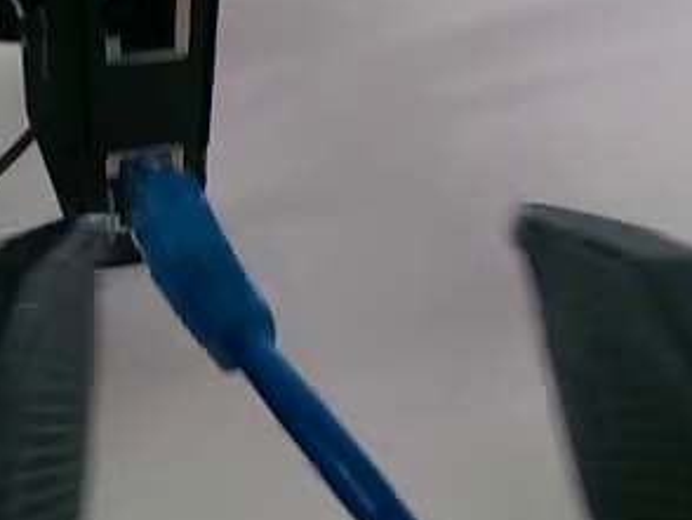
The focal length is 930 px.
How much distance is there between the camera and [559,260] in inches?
3.75

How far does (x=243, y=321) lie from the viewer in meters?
0.10

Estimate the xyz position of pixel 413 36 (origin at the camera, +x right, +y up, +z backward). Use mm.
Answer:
(29, 99, -410)

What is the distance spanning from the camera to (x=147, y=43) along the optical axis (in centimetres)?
12.6

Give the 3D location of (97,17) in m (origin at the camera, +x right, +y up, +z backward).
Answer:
(-0.033, 0.033, -0.121)

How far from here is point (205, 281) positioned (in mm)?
107

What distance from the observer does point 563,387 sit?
0.313 ft

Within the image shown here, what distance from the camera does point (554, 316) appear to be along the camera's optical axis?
9.7 centimetres

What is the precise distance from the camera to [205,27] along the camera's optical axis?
0.13 m

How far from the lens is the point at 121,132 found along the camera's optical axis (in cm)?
13.2

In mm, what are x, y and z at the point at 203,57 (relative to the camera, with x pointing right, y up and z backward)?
(-21, 29, -131)

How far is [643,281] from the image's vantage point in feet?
0.27
